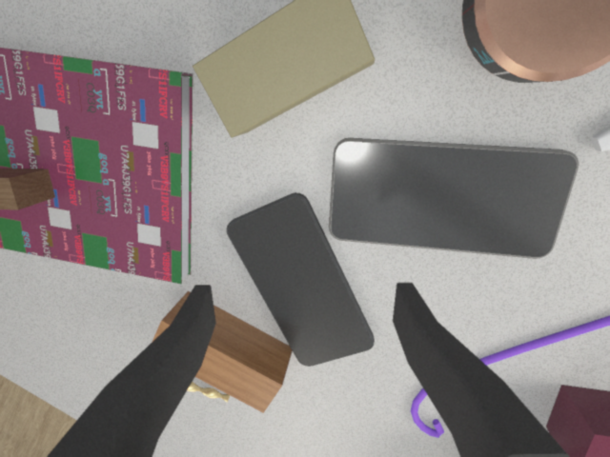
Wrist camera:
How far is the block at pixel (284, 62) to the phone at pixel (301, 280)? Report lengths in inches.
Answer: Approximately 6.1 in
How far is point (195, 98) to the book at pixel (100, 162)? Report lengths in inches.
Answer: Approximately 3.3 in
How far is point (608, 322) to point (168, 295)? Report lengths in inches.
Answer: Approximately 13.4 in
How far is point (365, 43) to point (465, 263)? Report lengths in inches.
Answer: Approximately 6.5 in
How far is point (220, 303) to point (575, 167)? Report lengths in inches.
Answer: Approximately 10.8 in
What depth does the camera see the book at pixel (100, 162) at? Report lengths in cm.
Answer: Approximately 26.2 cm
